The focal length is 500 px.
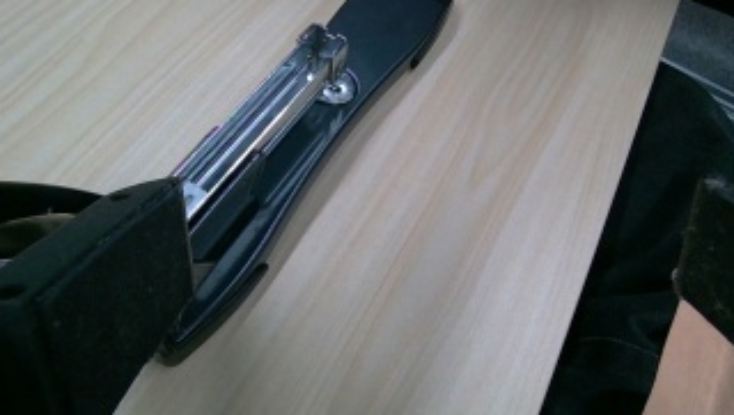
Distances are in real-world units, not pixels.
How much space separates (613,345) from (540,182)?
82 millimetres

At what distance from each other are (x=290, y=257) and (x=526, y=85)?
15.8 centimetres

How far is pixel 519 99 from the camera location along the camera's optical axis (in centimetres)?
26.3

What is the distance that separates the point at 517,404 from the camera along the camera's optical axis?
0.195 metres

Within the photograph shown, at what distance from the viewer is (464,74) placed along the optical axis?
0.268 meters

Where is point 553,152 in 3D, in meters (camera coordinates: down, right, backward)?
(-0.028, 0.096, -0.250)

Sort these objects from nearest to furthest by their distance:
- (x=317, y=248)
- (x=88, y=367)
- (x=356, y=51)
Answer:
1. (x=88, y=367)
2. (x=317, y=248)
3. (x=356, y=51)

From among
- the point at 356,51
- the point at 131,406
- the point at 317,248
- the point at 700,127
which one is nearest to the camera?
the point at 131,406

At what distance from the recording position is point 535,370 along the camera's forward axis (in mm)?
201

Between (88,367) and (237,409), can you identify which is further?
(237,409)

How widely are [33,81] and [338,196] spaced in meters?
0.154

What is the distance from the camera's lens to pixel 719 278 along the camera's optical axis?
0.267 ft

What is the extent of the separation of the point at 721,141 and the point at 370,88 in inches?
8.35

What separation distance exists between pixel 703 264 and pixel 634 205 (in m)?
0.217

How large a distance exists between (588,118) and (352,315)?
16.7 cm

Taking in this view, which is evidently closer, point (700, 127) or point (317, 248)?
point (317, 248)

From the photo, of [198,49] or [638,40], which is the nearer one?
[198,49]

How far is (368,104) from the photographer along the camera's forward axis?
23.9 cm

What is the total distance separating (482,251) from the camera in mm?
223

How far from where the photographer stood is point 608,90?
0.894 feet

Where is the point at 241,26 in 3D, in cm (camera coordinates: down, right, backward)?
(-9.7, -6.7, -26.9)

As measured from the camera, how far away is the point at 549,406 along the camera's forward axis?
0.715 ft

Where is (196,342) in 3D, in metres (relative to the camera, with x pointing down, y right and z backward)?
(0.050, -0.063, -0.191)
